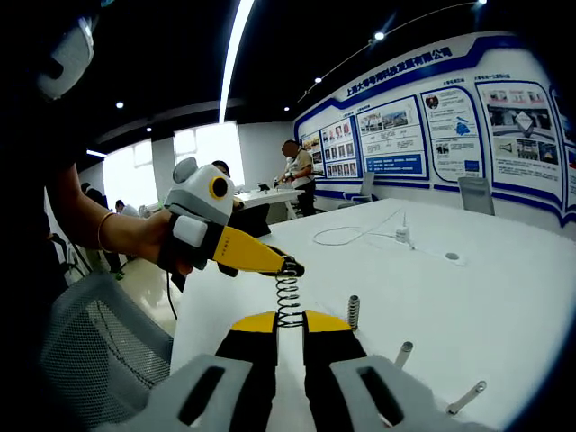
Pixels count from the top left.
Input: whats closer to the camera the spot at pixel [211, 153] or the spot at pixel [349, 173]
Output: the spot at pixel [349, 173]
Input: Give me the range from the camera to the spot at pixel [302, 166]. Measure in meters. A rough figure will do.
Output: about 2.5 metres
Input: How far is the spot at pixel [157, 145] from me, looking through this camera? Measure in meters. A rough figure will do.
Output: about 3.5 metres
Input: Work out how far the spot at pixel [303, 133] is from the camera's viewpoint. Measure in meters. A rough figure will do.
Output: about 4.3 metres
Input: At what distance from the camera does the spot at pixel [148, 168] appear? Measure in meters. A rough figure will do.
Output: about 3.5 metres
Input: Depth to the spot at pixel [355, 262], please. Measure in meters. A rough figure will do.
Output: about 0.4 metres
